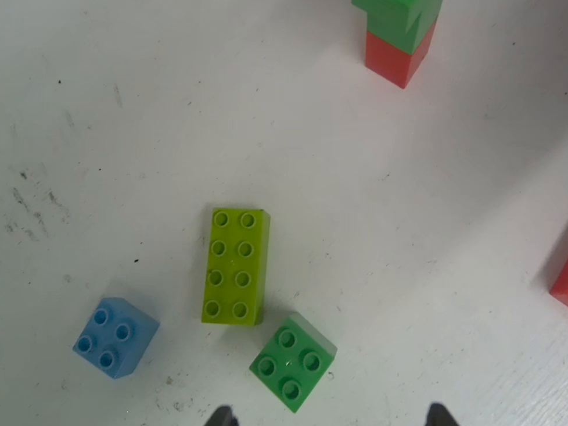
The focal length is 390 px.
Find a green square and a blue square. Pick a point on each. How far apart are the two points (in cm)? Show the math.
Green square: at (241, 229), depth: about 23.3 cm
Blue square: at (117, 335), depth: about 22.2 cm
Difference in the image plane: about 8.8 cm
Depth difference = 23.3 - 22.2 = 1.1 cm
Straight-line distance = sqrt(difference in the image plane^2 + depth difference^2) = sqrt(8.8^2 + 1.1^2) = 8.9 cm
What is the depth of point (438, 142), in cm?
25.7
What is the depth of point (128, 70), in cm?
28.3
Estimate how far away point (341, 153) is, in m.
0.26
